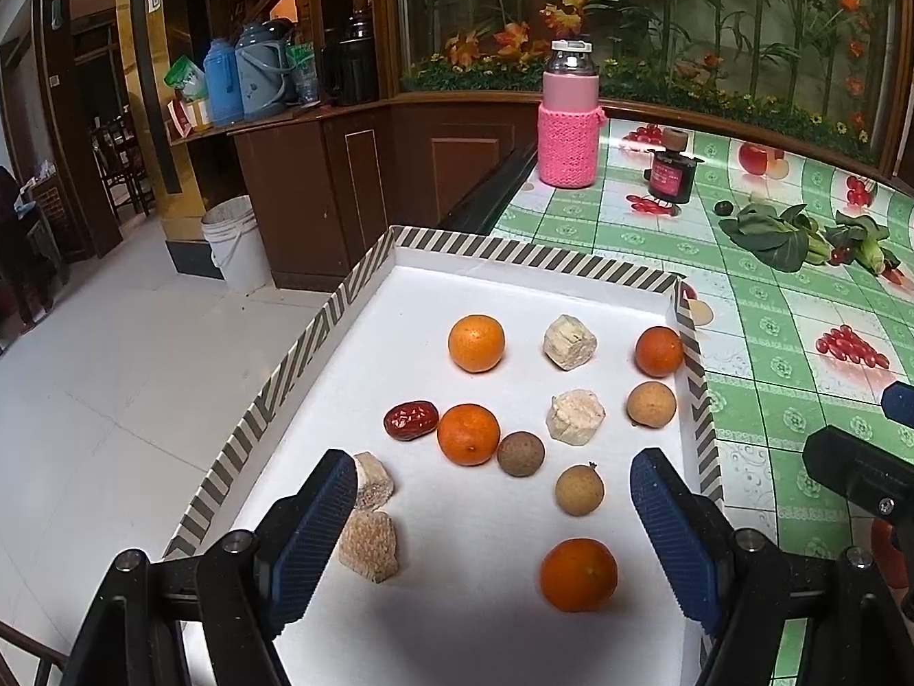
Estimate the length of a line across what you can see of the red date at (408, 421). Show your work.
Actual span ~ 2.9 cm
Endpoints: (385, 429), (438, 411)
Apparent span = sqrt((438 - 385)**2 + (429 - 411)**2) = 56 px
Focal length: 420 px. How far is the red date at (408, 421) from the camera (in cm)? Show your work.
Distance from the camera = focal length * actual span / apparent span = 420 * 2.9 / 56 = 21.8 cm
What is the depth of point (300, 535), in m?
0.073
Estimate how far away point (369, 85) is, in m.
1.191
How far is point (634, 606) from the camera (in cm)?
15.3
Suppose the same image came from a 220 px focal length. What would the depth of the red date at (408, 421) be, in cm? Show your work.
Distance from the camera = focal length * actual span / apparent span = 220 * 2.9 / 56 = 11.4 cm
